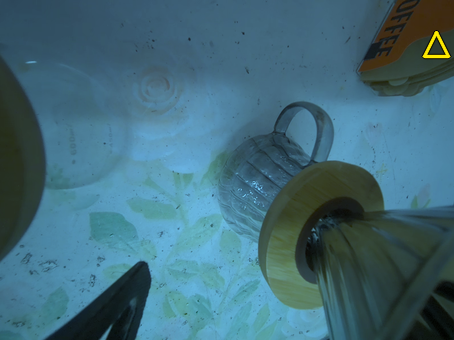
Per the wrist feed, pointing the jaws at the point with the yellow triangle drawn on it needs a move up.
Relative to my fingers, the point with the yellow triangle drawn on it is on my right.
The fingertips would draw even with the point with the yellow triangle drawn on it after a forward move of 162 mm.
